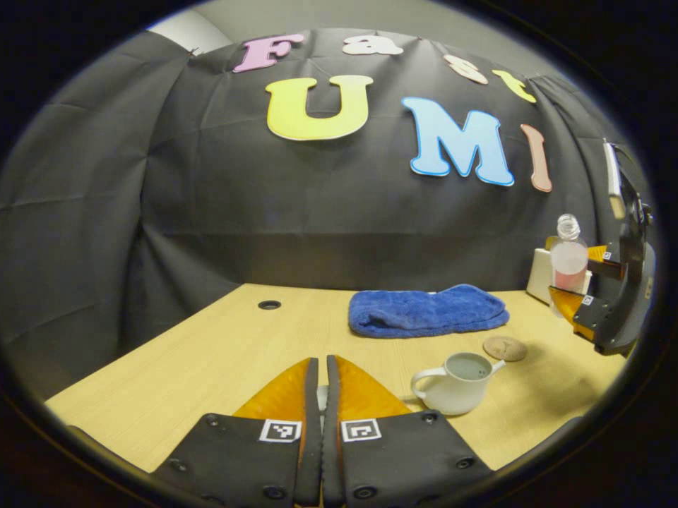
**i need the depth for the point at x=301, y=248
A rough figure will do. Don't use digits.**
sixty-two centimetres

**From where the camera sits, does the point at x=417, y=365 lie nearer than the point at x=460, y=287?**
yep

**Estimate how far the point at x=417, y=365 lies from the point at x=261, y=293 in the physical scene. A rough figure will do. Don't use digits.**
forty-six centimetres

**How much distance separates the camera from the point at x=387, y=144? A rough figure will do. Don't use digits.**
fifty-seven centimetres

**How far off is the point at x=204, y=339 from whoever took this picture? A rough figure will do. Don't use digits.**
thirty-two centimetres

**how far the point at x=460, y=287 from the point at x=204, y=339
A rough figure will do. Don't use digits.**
sixty-one centimetres

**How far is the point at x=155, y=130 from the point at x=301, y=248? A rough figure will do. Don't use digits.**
seventy-nine centimetres

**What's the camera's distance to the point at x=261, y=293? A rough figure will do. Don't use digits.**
sixty centimetres

